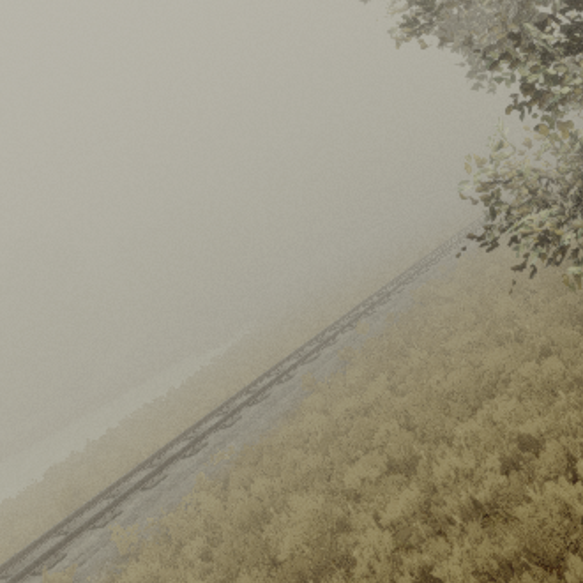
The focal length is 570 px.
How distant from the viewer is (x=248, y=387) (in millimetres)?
18892

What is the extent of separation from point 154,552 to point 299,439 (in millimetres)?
3279

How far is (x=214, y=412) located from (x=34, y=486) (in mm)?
10650

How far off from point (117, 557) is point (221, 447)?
3.58m

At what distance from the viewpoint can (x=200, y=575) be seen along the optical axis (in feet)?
31.3

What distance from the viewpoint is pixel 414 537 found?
7186 mm

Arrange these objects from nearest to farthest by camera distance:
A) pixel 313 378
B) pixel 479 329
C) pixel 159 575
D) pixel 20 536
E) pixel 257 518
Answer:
1. pixel 159 575
2. pixel 257 518
3. pixel 479 329
4. pixel 313 378
5. pixel 20 536

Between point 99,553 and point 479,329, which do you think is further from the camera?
point 479,329

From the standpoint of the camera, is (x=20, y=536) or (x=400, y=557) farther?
(x=20, y=536)

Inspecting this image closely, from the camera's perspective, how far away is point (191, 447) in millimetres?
15265

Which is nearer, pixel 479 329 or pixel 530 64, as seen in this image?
pixel 530 64

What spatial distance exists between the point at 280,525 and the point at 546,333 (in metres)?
5.56

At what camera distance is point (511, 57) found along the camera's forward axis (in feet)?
20.5

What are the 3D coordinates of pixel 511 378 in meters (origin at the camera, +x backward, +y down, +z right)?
(-9.42, 1.45, 3.74)

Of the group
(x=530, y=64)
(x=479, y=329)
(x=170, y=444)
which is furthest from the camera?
(x=170, y=444)

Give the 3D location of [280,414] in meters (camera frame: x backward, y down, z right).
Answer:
(-15.00, 2.97, -0.17)

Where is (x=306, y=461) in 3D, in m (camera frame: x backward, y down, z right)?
(-10.29, 2.84, 0.34)

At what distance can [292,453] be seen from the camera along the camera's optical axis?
1147 cm
